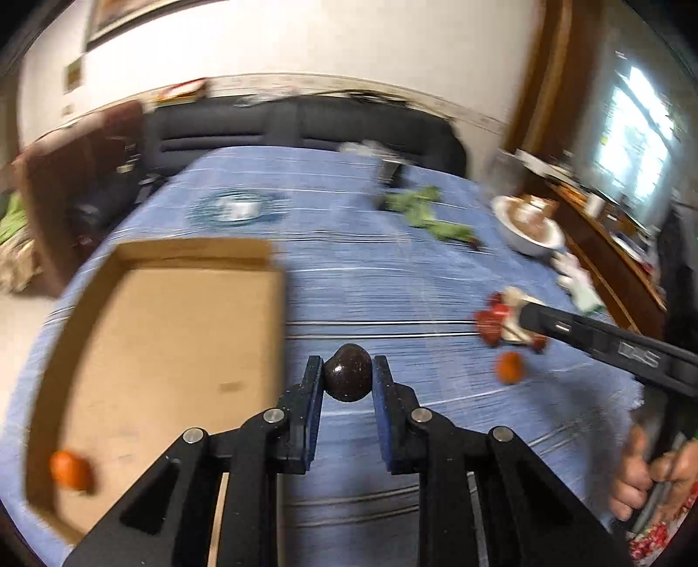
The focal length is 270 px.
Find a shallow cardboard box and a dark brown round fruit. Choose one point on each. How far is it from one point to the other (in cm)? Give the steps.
Shallow cardboard box: pixel (174, 349), depth: about 18.9 cm
Dark brown round fruit: pixel (347, 377), depth: about 11.1 cm
Offset across the image: about 14.7 cm
Depth offset = 18.9 - 11.1 = 7.8 cm
Straight-line distance = sqrt(offset across the image^2 + depth offset^2) = sqrt(14.7^2 + 7.8^2) = 16.6 cm
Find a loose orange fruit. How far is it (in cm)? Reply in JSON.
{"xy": [509, 367], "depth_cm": 21.7}
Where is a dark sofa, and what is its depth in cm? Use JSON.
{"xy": [305, 127], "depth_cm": 109.3}
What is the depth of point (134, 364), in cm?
16.8
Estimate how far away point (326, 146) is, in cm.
114.9
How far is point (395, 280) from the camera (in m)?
0.30
